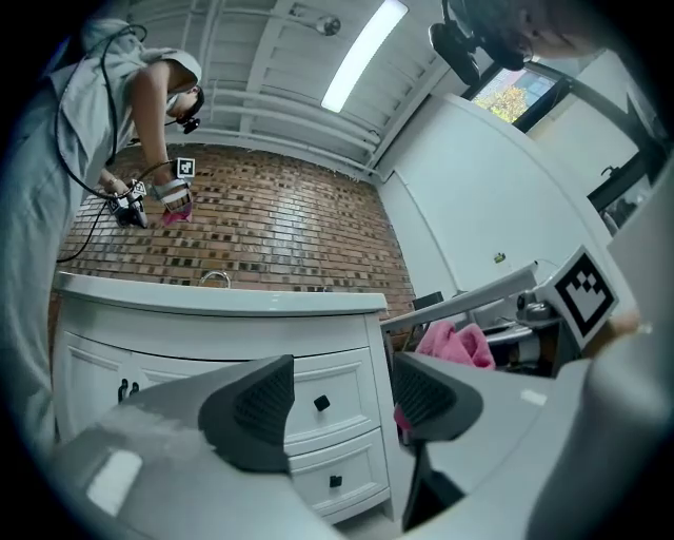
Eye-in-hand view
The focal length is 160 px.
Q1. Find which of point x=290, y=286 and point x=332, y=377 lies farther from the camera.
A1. point x=290, y=286

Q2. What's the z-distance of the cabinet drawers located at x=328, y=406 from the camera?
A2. ~28.7 cm

